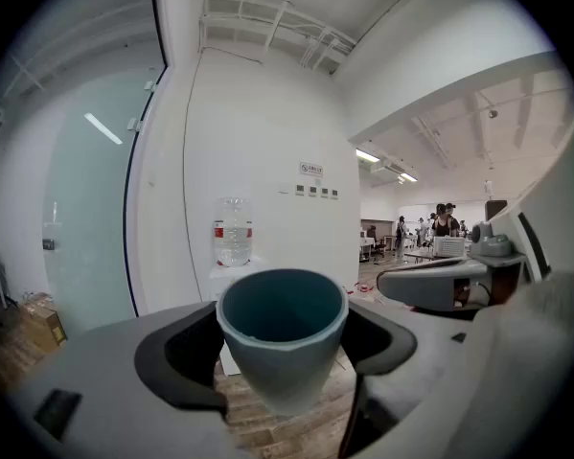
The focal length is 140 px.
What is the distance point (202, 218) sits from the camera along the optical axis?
3.152 feet

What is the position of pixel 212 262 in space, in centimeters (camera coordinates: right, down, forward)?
(-55.7, 24.6, 99.1)

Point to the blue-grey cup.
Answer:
(283, 340)

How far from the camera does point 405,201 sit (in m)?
5.17

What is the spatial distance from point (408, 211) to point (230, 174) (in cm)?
712.0

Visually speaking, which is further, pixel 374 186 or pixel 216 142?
pixel 374 186

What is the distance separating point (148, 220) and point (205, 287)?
0.63 m

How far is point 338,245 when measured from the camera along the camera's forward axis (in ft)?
4.90

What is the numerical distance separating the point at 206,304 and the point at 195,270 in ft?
3.62

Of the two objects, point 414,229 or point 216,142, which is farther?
point 414,229

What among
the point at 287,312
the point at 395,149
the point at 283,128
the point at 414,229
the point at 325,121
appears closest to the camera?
the point at 287,312

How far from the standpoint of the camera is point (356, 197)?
1.60 metres

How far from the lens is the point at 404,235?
513.5 centimetres

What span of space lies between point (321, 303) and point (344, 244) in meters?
1.56

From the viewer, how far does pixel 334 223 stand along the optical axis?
4.806ft

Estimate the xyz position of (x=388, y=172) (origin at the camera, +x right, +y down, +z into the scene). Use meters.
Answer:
(3.520, -1.940, 4.238)

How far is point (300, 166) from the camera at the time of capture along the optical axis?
129.0 cm

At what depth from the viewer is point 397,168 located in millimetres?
3831
